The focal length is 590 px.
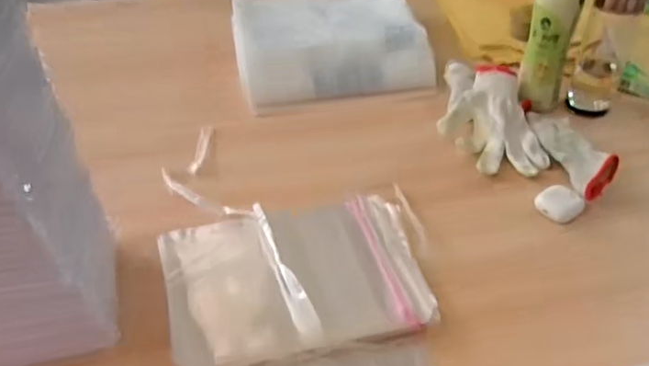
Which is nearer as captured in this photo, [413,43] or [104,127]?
[104,127]

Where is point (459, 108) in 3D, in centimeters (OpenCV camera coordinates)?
(19.2, -10.5, 84.1)

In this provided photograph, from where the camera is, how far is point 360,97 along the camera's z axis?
92.0 cm

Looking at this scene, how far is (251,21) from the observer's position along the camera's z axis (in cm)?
100.5

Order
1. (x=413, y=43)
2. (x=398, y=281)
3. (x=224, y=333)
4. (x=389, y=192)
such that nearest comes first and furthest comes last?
1. (x=224, y=333)
2. (x=398, y=281)
3. (x=389, y=192)
4. (x=413, y=43)

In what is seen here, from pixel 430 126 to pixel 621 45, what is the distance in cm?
34.8

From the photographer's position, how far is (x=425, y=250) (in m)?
0.66

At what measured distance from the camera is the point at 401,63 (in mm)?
936

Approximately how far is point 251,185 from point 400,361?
0.32 m

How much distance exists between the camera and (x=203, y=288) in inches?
22.61

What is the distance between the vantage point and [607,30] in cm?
92.0

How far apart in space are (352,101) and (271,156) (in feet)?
0.58

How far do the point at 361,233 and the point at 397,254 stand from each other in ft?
0.17

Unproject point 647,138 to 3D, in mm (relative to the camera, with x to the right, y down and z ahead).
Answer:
(453, -61, 817)

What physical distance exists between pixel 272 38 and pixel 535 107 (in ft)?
1.36

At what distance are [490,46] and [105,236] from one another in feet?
2.34

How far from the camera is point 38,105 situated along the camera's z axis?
1.615 feet

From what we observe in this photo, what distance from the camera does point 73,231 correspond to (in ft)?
1.74

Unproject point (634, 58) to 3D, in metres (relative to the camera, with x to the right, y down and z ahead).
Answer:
(0.511, -0.203, 0.971)

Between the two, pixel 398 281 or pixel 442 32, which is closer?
pixel 398 281

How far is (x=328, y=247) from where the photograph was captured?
654 mm

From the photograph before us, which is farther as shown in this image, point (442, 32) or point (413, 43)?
point (442, 32)

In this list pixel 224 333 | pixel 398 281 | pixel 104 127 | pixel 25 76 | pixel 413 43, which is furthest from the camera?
pixel 413 43
